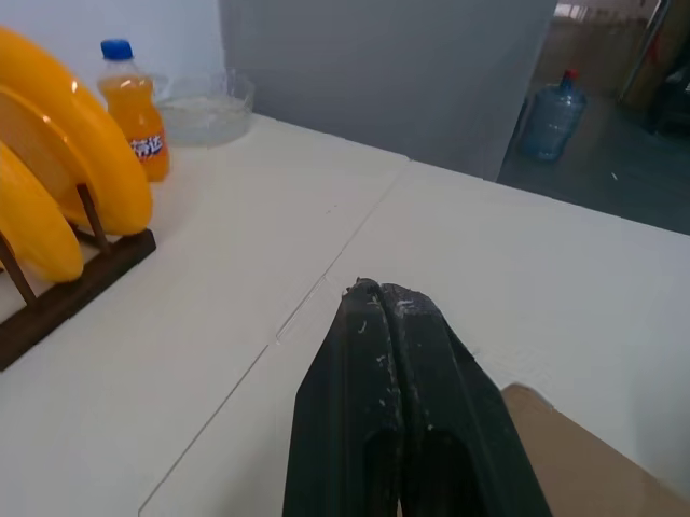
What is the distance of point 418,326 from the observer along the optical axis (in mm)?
73

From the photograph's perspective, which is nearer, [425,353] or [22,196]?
[425,353]

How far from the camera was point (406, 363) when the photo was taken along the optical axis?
0.214 feet

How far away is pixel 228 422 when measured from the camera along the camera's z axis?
288 millimetres

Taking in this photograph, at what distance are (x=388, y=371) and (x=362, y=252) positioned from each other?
1.225ft

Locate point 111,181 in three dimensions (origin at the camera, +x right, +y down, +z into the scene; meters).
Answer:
(-0.163, -0.057, 0.296)

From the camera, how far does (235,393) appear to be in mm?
305

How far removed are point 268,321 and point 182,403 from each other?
0.305ft

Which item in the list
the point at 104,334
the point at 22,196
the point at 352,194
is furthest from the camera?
the point at 352,194

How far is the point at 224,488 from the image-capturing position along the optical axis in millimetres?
258

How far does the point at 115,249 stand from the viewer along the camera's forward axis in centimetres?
37.9

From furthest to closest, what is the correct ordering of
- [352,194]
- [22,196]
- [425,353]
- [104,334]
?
[352,194] → [104,334] → [22,196] → [425,353]

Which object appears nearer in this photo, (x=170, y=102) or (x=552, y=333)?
(x=552, y=333)

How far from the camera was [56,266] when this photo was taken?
279 mm

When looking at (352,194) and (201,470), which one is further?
(352,194)

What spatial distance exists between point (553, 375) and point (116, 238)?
0.40 m

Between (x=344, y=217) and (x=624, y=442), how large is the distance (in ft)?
1.07

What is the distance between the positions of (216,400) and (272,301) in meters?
0.10

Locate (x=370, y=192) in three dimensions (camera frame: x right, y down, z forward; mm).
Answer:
(33, -88, 528)

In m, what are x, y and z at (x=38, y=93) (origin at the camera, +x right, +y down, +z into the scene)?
(-0.190, -0.106, 0.261)

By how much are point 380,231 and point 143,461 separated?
308mm

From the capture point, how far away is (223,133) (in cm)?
58.9

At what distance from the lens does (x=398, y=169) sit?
0.58m
